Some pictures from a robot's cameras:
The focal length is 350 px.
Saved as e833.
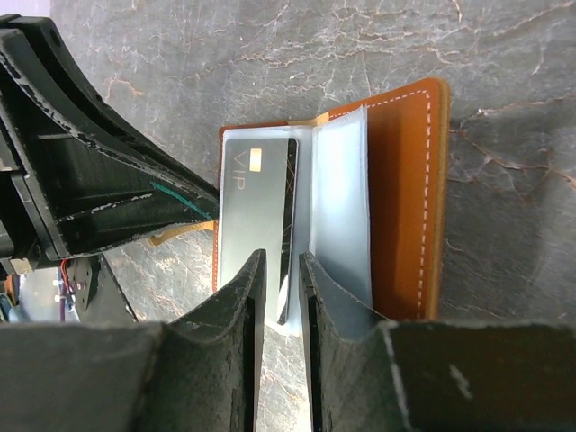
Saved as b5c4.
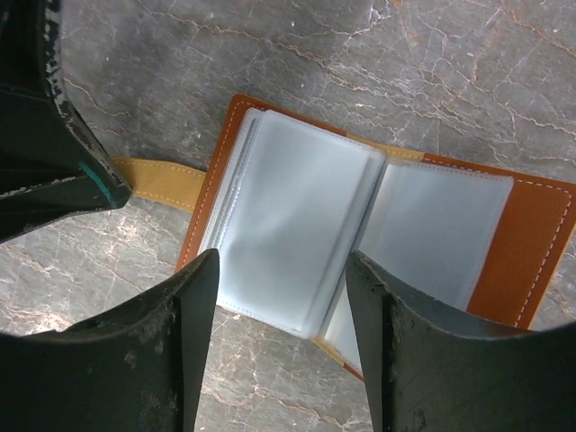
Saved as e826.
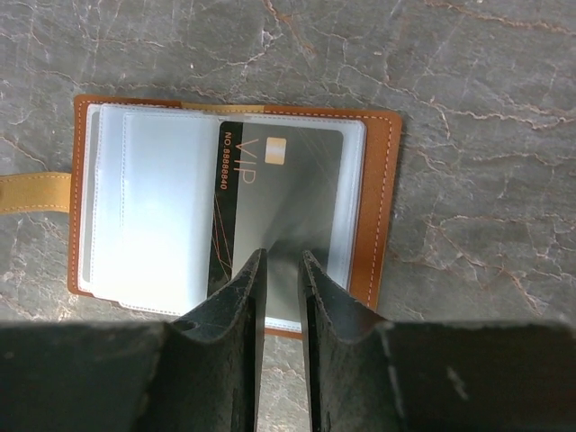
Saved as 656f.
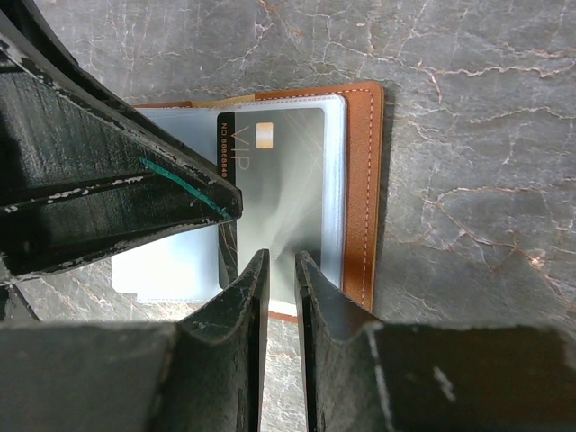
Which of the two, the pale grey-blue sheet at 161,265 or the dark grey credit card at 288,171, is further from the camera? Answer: pale grey-blue sheet
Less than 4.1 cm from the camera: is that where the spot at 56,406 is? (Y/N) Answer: Y
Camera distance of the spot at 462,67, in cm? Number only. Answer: 12.3
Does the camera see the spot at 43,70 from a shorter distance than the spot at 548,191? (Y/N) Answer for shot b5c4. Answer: Y
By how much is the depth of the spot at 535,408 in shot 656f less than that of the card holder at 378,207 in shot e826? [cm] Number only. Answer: 11.7
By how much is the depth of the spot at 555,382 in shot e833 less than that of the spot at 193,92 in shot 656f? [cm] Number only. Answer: 15.8
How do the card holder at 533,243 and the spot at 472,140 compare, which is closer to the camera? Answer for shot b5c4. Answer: card holder at 533,243
